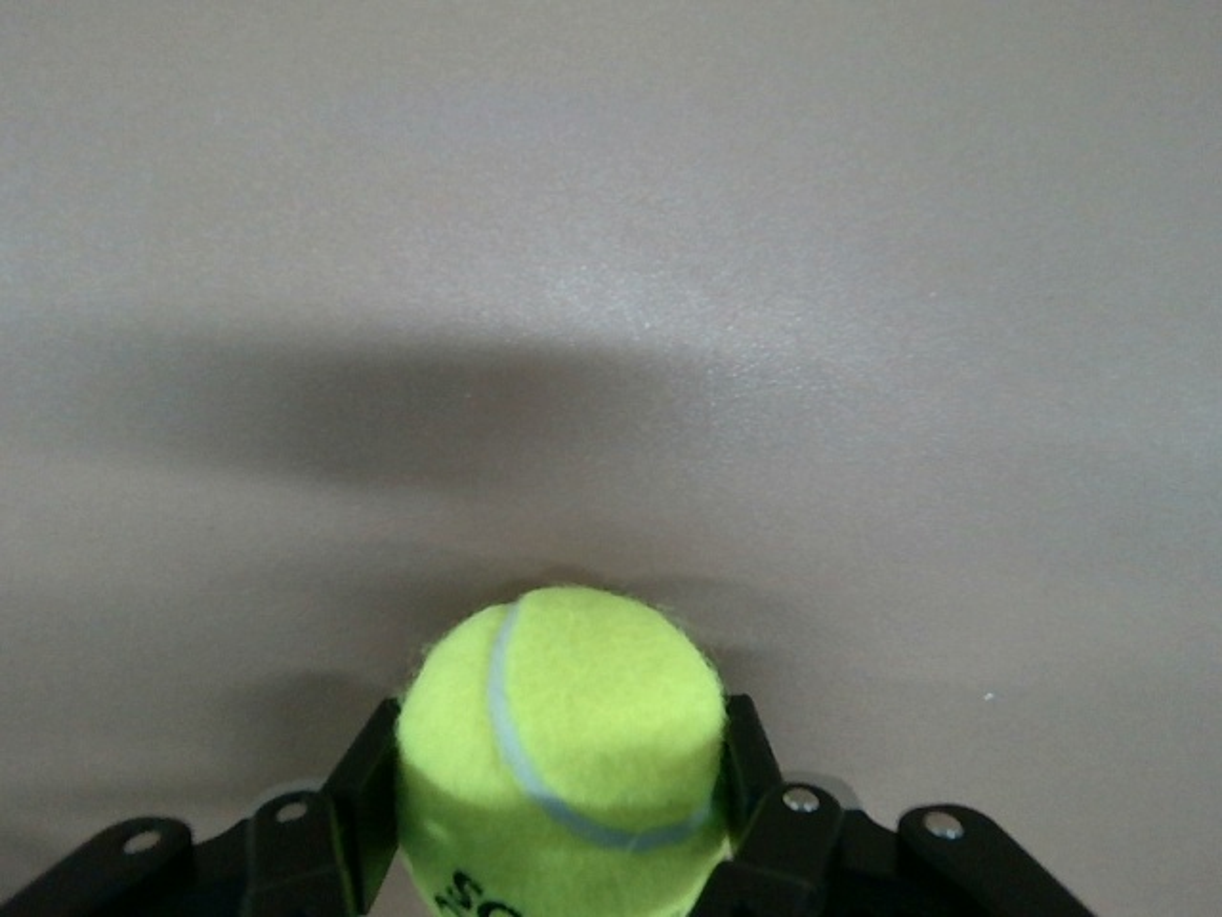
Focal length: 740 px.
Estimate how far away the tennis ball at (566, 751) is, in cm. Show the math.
Physical size ~ 5.6 cm
Endpoints: (398, 751), (718, 751)
Size in the image = 718 - 398 = 320 px
Distance from the camera = focal length * physical size / size in the image = 740 * 5.6 / 320 = 12.9 cm
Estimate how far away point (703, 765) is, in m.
0.125
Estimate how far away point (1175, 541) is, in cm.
18.1
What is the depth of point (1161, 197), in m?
0.171
